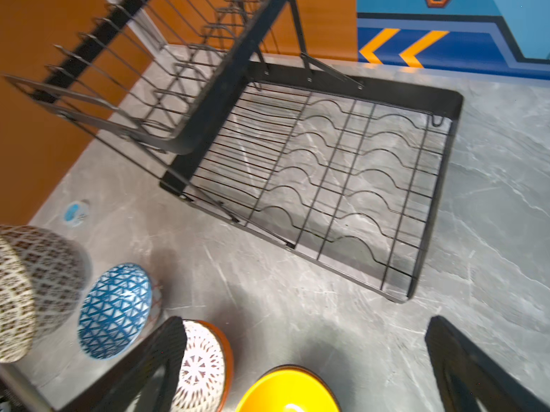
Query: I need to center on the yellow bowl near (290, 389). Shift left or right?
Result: left
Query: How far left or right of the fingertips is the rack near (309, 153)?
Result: left 0.6 cm
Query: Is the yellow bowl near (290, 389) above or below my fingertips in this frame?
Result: below
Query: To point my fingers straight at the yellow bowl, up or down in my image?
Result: down
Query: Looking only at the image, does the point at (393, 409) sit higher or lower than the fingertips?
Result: lower
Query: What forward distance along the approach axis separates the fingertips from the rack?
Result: 35.4 cm
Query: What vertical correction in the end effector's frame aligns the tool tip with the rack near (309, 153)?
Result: down 4.4 cm
